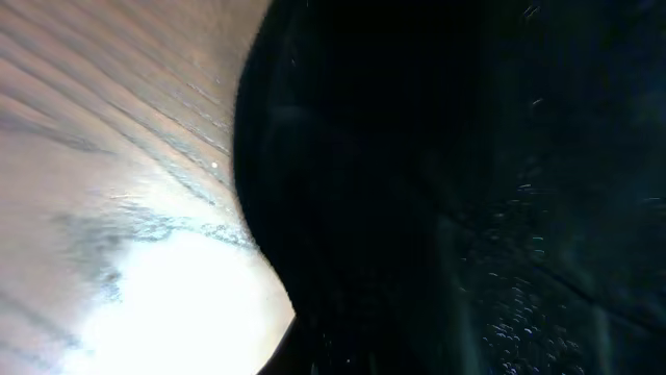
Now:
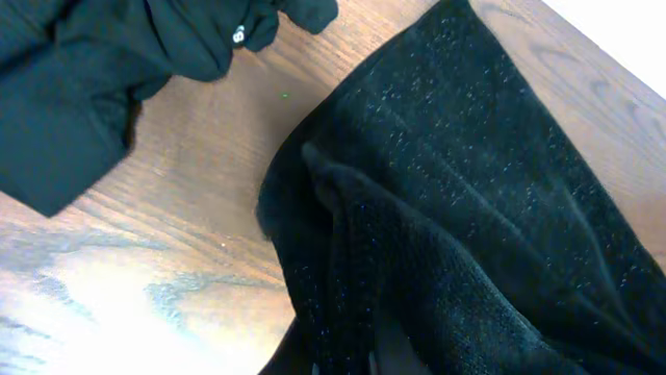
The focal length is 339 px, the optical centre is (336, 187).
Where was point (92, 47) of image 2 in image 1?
out of view
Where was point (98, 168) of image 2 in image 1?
out of view
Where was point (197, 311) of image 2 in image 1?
[147, 278]
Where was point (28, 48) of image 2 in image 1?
out of view
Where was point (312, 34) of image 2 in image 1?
out of view
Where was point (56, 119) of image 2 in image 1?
out of view
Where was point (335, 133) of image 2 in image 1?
out of view
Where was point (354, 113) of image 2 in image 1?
out of view
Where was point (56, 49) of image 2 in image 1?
out of view
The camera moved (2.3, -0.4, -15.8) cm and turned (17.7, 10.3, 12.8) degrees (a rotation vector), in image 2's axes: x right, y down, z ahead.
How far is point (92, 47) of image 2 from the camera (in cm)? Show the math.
In image 1: out of view, so can't triangulate
Depth by eye ≈ 21.7 cm
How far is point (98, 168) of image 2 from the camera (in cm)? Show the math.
In image 1: out of view, so can't triangulate
Depth by eye ≈ 23.7 cm
